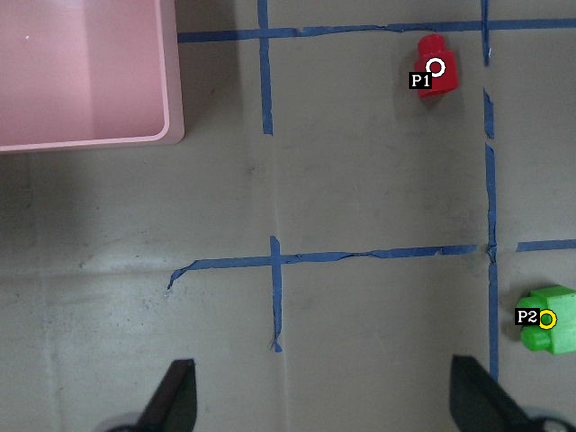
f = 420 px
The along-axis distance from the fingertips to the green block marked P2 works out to 27 centimeters.
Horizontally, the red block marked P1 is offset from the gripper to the right.
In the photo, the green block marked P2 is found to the right of the gripper.
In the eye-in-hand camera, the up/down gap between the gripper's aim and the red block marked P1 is 18 centimeters up.
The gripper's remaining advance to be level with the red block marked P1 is 27 centimeters.
